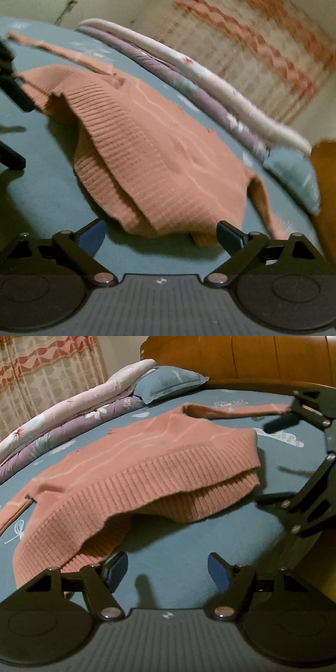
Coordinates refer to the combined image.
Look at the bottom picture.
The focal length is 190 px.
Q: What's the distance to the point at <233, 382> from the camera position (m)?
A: About 0.830 m.
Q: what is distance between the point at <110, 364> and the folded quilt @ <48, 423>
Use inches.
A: The distance is about 76.1 in.
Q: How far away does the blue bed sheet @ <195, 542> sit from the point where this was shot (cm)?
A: Roughly 17.9 cm.
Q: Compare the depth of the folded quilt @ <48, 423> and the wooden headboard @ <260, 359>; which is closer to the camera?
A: Going with the wooden headboard.
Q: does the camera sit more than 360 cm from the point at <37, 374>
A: No.
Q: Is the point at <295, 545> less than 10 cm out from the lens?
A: No.
